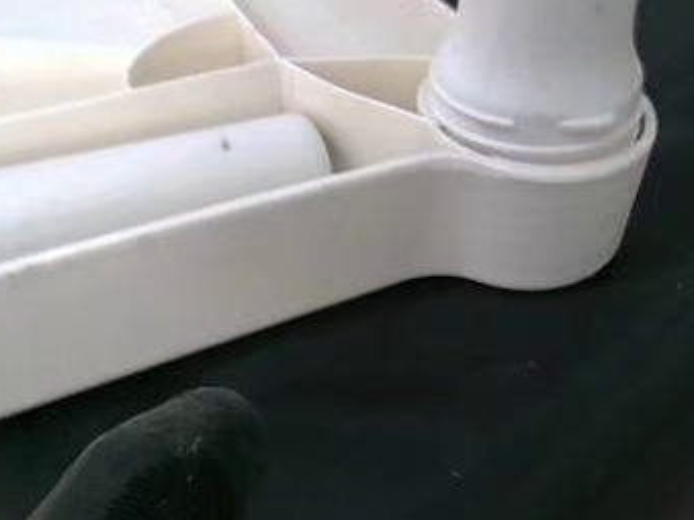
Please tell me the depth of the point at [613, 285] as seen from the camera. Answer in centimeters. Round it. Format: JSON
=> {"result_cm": 20}
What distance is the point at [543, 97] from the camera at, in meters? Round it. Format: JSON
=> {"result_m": 0.16}
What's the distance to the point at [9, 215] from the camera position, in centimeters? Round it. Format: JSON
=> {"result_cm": 17}
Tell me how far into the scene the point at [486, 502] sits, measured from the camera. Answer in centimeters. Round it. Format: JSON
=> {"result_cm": 16}
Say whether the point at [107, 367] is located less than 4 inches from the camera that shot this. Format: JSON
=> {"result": false}
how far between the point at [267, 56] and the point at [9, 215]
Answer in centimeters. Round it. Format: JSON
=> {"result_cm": 7}
